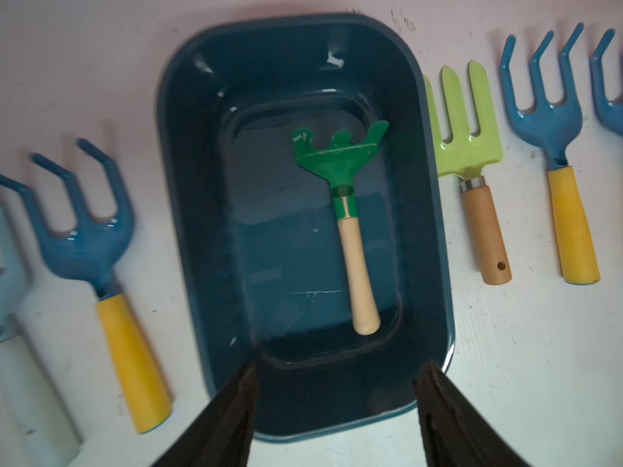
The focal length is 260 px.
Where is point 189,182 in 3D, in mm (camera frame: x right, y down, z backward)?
(-78, -31, -176)

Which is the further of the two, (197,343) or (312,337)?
(312,337)

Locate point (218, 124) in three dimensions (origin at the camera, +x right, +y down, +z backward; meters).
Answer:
(-0.072, -0.080, -0.212)

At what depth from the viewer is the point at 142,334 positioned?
232mm

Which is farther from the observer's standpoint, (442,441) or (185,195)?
(185,195)

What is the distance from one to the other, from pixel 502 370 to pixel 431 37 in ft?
0.98

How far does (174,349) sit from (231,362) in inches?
2.92

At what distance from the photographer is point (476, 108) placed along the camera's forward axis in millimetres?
221

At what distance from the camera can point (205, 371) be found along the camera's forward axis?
0.550 feet

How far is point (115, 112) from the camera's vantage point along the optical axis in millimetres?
222

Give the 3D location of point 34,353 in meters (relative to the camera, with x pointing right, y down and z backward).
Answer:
(-0.219, 0.090, -0.232)

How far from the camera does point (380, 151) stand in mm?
220

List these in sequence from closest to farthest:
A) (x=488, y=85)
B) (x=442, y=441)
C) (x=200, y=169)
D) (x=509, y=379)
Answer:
(x=442, y=441), (x=200, y=169), (x=488, y=85), (x=509, y=379)

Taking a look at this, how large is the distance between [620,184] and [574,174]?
52mm

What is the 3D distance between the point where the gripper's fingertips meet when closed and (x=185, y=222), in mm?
124

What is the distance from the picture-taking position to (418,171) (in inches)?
6.93

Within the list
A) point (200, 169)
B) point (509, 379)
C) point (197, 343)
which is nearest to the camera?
point (197, 343)

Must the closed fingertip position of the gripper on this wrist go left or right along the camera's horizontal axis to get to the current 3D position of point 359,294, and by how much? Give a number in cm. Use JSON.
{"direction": "right", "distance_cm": 3.1}

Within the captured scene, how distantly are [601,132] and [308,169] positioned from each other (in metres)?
0.29

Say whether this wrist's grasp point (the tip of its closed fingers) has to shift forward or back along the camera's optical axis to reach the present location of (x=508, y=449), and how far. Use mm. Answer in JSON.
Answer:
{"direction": "back", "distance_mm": 40}

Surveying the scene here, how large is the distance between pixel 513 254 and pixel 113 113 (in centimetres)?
36.7

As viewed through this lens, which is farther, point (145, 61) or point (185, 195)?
point (145, 61)

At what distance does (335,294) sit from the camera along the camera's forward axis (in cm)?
22.9

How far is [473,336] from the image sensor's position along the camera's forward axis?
0.24 meters

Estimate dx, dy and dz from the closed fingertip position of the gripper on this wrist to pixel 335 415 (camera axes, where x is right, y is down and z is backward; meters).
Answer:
(0.008, 0.068, -0.084)

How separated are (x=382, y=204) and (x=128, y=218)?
207mm

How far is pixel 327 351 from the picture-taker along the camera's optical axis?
0.23 meters
